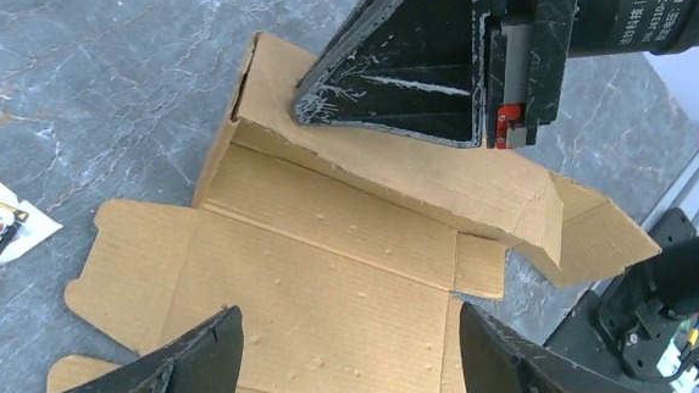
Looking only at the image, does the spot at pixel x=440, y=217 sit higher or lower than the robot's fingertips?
Higher
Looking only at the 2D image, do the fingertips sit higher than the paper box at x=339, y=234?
No
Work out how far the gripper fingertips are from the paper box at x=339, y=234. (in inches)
Roughly 6.2 inches
